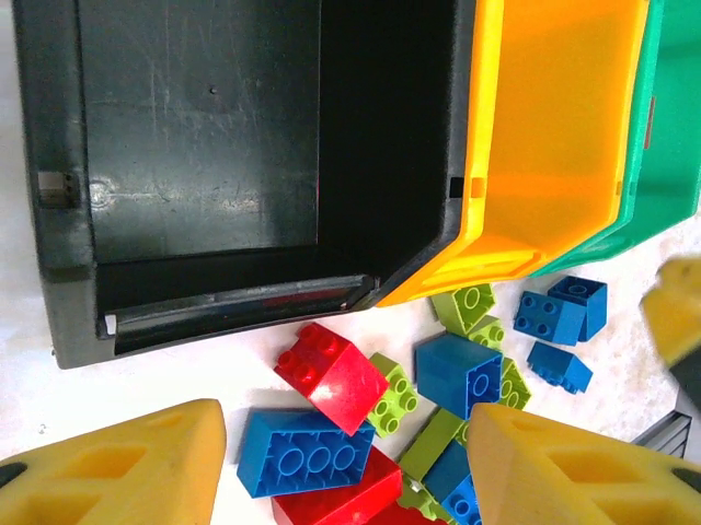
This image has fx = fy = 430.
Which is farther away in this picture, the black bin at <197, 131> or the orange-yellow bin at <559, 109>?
orange-yellow bin
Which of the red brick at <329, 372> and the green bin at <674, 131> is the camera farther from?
green bin
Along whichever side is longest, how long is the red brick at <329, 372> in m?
0.049
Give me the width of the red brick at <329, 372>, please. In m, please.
0.031
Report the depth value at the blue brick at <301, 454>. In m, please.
0.199
